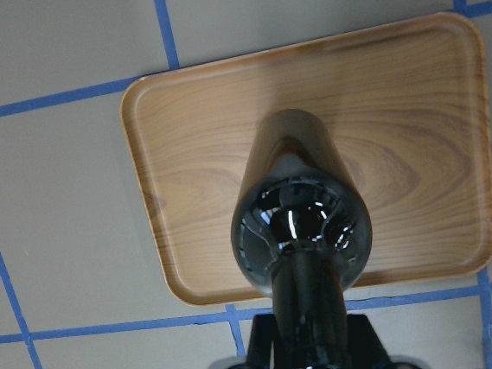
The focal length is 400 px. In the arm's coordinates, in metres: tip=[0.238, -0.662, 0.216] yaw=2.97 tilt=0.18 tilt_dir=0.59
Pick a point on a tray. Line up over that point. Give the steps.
Tray: at (415, 117)
Spot straight below the gripper: (323, 205)
Gap right in the picture ≈ 0.077 m
Gap up in the picture ≈ 0.079 m
Picture right, in the arm's axes = (cos(yaw), sin(yaw)) = (cos(2.97), sin(2.97)) = (-0.985, 0.171)
Picture up, in the arm's axes = (-sin(yaw), cos(yaw)) = (-0.171, -0.985)
Move = gap right × picture right + gap up × picture up = 0.077 × (-0.985, 0.171) + 0.079 × (-0.171, -0.985) = (-0.089, -0.065) m
Goal = tip + move = (0.238, -0.662) + (-0.089, -0.065) = (0.149, -0.727) m
Length of the move = √((-0.089)² + (-0.065)²) = 0.110 m
Lined up before moving (within 0.02 m)? 0.110 ≥ 0.02, so no
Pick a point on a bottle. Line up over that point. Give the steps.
Bottle: at (298, 220)
Spot straight below the gripper: (323, 205)
Gap right in the picture ≈ -0.007 m
Gap up in the picture ≈ 0.040 m, ignoring height (the point only appears below the landing spot because of the viewpoint)
Picture right, in the arm's axes = (cos(yaw), sin(yaw)) = (cos(2.97), sin(2.97)) = (-0.985, 0.171)
Picture up, in the arm's axes = (-sin(yaw), cos(yaw)) = (-0.171, -0.985)
Move = gap right × picture right + gap up × picture up = -0.007 × (-0.985, 0.171) + 0.040 × (-0.171, -0.985) = (0.000, -0.041) m
Goal = tip + move = (0.238, -0.662) + (0.000, -0.041) = (0.238, -0.703) m
Length of the move = √(0.000² + (-0.041)²) = 0.041 m
Lined up before moving (within 0.02 m)? 0.041 ≥ 0.02, so no
